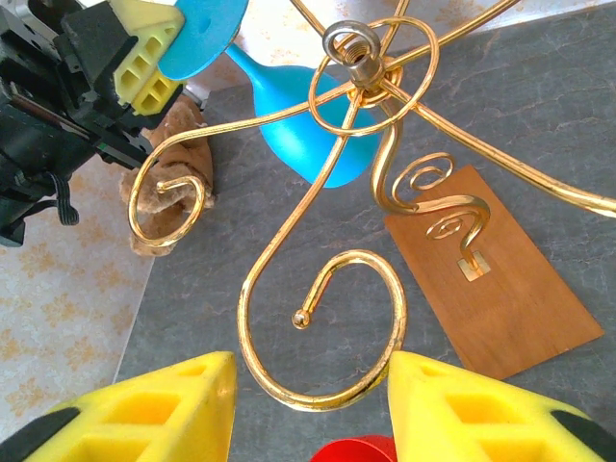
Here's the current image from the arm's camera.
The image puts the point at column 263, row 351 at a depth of 516 mm.
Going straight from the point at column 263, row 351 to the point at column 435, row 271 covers 258 mm.
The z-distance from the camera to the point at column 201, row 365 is 82 mm.
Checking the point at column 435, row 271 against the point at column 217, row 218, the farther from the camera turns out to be the point at column 217, row 218.
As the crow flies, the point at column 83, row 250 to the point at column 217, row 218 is 254 mm.
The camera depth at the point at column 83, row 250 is 671 mm.
